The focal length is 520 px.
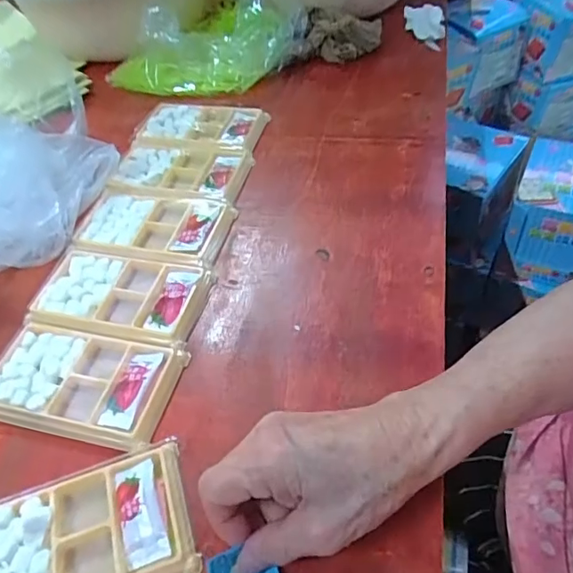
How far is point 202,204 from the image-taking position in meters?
0.475

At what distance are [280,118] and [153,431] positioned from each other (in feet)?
1.278

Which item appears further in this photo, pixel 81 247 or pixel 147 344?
pixel 81 247

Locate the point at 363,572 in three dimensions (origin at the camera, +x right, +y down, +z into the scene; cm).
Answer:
(4.2, 15.6, 28.1)

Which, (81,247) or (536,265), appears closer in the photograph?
(81,247)

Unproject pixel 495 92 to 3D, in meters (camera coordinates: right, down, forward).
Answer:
(0.447, -0.417, 1.107)

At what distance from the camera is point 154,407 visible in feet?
1.141

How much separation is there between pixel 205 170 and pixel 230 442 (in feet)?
0.948

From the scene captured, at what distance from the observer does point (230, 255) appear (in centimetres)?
44.8

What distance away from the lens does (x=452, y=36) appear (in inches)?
35.84

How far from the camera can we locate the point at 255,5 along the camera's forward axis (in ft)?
1.962

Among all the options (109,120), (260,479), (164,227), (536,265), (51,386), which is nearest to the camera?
(260,479)

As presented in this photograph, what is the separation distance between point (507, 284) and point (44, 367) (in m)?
0.703

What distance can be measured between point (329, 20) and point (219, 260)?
0.367 meters

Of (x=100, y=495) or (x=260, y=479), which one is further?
(x=100, y=495)

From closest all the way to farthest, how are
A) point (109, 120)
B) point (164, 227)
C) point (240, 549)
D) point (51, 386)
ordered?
1. point (240, 549)
2. point (51, 386)
3. point (164, 227)
4. point (109, 120)

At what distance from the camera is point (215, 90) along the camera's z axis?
2.053 ft

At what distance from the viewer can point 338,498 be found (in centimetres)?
24.6

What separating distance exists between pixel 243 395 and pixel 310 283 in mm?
112

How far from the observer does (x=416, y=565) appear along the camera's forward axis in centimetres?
27.9

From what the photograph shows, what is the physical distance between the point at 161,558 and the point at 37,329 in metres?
0.203

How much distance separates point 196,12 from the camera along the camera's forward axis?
0.637 metres

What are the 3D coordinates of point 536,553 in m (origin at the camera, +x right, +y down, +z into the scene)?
(0.180, 0.193, 0.372)
